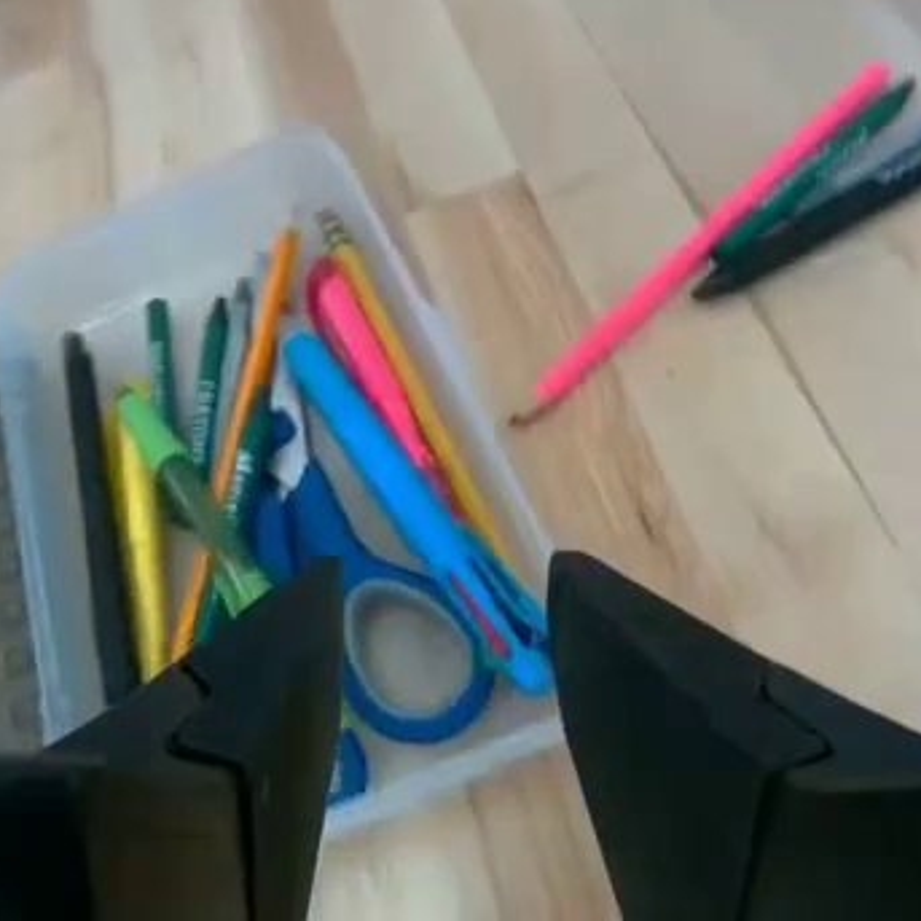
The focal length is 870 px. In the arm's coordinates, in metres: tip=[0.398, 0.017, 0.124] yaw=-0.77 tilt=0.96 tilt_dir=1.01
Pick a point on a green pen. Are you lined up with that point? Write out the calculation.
Green pen: pixel (868, 124)
Where the gripper would land if lowered straight down: (568, 795)
Gap right in the picture ~ 0.120 m
Gap up in the picture ~ 0.189 m
Picture right, in the arm's axes = (cos(yaw), sin(yaw)) = (cos(-0.77), sin(-0.77)) = (0.718, -0.696)
Picture up, in the arm's axes = (-sin(yaw), cos(yaw)) = (0.696, 0.718)
Move = gap right * picture right + gap up * picture up = 0.120 * (0.718, -0.696) + 0.189 * (0.696, 0.718) = (0.218, 0.052) m
New position = tip + move = (0.398, 0.017) + (0.218, 0.052) = (0.616, 0.069) m
Distance to move = sqrt(0.218**2 + 0.052**2) = 0.224 m
Lined up (within 0.02 m)? 0.224 >= 0.02, so no
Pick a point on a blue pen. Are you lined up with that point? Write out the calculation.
Blue pen: pixel (500, 610)
Where the gripper would land if lowered straight down: (568, 795)
Gap right in the picture ~ -0.009 m
Gap up in the picture ~ 0.043 m
Picture right, in the arm's axes = (cos(yaw), sin(yaw)) = (cos(-0.77), sin(-0.77)) = (0.718, -0.696)
Picture up, in the arm's axes = (-sin(yaw), cos(yaw)) = (0.696, 0.718)
Move = gap right * picture right + gap up * picture up = -0.009 * (0.718, -0.696) + 0.043 * (0.696, 0.718) = (0.023, 0.037) m
New position = tip + move = (0.398, 0.017) + (0.023, 0.037) = (0.421, 0.054) m
Distance to move = sqrt(0.023**2 + 0.037**2) = 0.044 m
Lined up (within 0.02 m)? 0.044 >= 0.02, so no
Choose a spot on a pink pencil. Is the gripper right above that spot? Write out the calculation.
Pink pencil: pixel (661, 285)
Where the gripper would land if lowered straight down: (568, 795)
Gap right in the picture ~ 0.048 m
Gap up in the picture ~ 0.143 m
Picture right, in the arm's axes = (cos(yaw), sin(yaw)) = (cos(-0.77), sin(-0.77)) = (0.718, -0.696)
Picture up, in the arm's axes = (-sin(yaw), cos(yaw)) = (0.696, 0.718)
Move = gap right * picture right + gap up * picture up = 0.048 * (0.718, -0.696) + 0.143 * (0.696, 0.718) = (0.134, 0.069) m
New position = tip + move = (0.398, 0.017) + (0.134, 0.069) = (0.532, 0.086) m
Distance to move = sqrt(0.134**2 + 0.069**2) = 0.151 m
Lined up (within 0.02 m)? 0.151 >= 0.02, so no
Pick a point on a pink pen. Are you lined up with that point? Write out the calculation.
Pink pen: pixel (345, 328)
Where the gripper would land if lowered straight down: (568, 795)
Gap right in the picture ~ -0.049 m
Gap up in the picture ~ 0.141 m
Picture right, in the arm's axes = (cos(yaw), sin(yaw)) = (cos(-0.77), sin(-0.77)) = (0.718, -0.696)
Picture up, in the arm's axes = (-sin(yaw), cos(yaw)) = (0.696, 0.718)
Move = gap right * picture right + gap up * picture up = -0.049 * (0.718, -0.696) + 0.141 * (0.696, 0.718) = (0.063, 0.135) m
New position = tip + move = (0.398, 0.017) + (0.063, 0.135) = (0.461, 0.152) m
Distance to move = sqrt(0.063**2 + 0.135**2) = 0.149 m
Lined up (within 0.02 m)? 0.149 >= 0.02, so no
